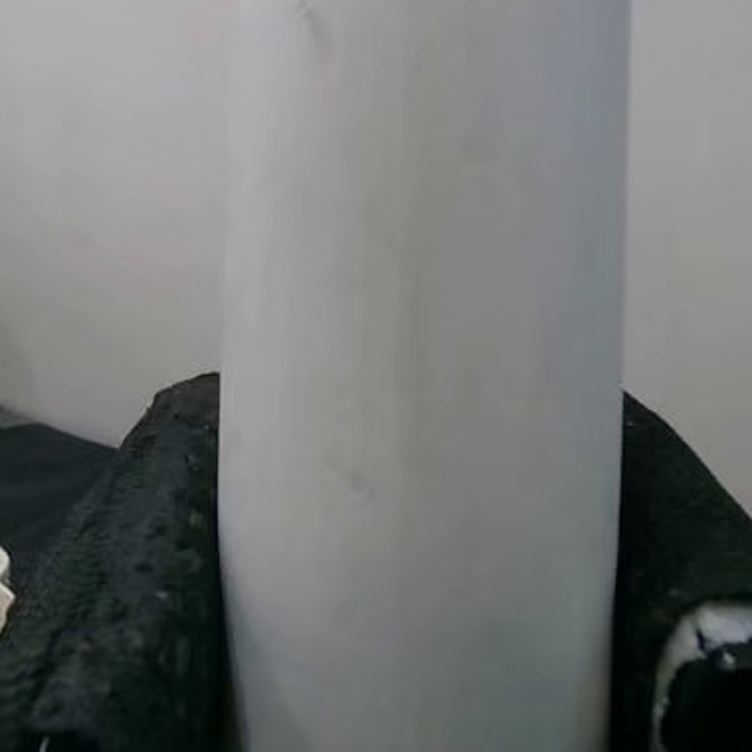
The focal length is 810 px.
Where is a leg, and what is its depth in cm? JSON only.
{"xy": [424, 333], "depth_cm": 5.7}
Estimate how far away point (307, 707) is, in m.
0.060
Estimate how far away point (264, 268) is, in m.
0.061
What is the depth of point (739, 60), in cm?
37.6
